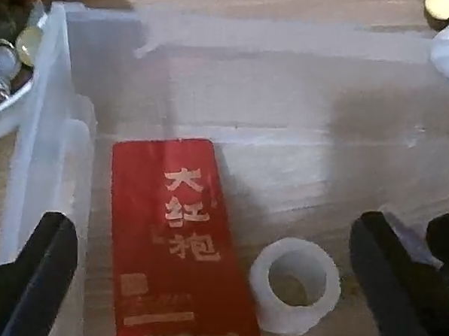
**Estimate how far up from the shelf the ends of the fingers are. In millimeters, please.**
The tips are 87 mm up.

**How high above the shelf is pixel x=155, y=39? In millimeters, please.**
It's 64 mm up.

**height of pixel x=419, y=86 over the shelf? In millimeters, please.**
Its height is 40 mm.

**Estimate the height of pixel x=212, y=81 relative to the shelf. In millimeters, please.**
Its height is 36 mm.

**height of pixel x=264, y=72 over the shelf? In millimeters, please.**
Its height is 45 mm.

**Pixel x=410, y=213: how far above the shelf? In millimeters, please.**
Its height is 0 mm.

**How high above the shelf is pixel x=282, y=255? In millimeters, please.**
It's 29 mm up.

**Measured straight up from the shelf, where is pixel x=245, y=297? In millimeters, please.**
It's 26 mm up.

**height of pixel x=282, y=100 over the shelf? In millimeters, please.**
Its height is 24 mm.

